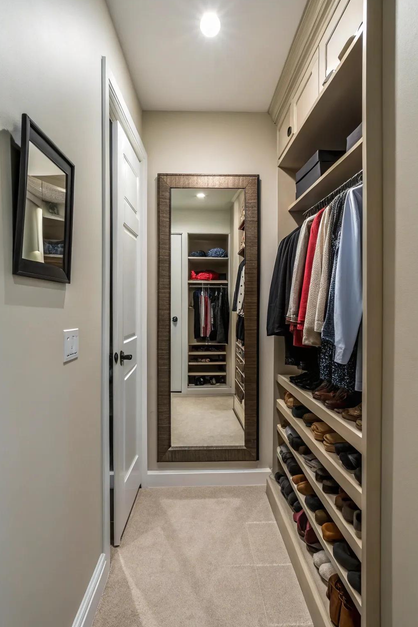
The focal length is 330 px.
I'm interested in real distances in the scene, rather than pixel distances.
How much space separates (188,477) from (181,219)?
1839 mm

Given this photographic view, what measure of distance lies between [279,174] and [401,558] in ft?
7.12

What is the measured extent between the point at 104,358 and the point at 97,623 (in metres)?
1.05

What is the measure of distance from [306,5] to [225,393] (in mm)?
2237

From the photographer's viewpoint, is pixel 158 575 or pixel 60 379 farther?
pixel 158 575

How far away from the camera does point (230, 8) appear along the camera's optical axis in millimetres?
1556

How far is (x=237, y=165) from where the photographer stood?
2.35m

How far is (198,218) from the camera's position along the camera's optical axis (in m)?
2.33

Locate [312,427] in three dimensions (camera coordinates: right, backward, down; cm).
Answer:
(49, -155, 54)

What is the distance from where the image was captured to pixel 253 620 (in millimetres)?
1322

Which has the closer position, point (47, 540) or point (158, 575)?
point (47, 540)

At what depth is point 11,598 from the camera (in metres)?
0.78

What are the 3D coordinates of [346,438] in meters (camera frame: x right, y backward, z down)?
(0.49, -1.16, 0.44)

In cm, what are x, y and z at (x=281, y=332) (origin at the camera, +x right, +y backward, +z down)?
(43, -192, 11)

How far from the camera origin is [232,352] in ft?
7.87

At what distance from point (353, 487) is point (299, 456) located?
0.67m

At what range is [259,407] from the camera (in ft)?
7.81

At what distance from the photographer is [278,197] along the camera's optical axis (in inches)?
90.7

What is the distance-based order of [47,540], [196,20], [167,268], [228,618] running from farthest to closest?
[167,268]
[196,20]
[228,618]
[47,540]

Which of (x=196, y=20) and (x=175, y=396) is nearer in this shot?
(x=196, y=20)

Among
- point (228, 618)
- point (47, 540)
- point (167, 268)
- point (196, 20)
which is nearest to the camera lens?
point (47, 540)

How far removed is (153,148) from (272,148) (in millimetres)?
854

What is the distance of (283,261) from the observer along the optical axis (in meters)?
1.92
